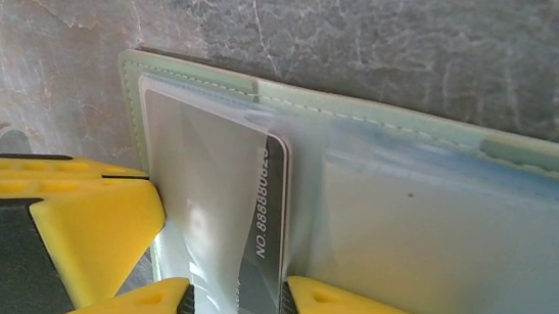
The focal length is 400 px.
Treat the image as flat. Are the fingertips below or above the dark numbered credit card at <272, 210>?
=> below
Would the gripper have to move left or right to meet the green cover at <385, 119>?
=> right
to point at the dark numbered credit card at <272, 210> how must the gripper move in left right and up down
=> 0.8 centimetres to the right; 2.0 centimetres up
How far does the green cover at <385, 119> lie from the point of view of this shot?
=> ~6.8 centimetres
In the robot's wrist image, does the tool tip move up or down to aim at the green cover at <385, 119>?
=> up
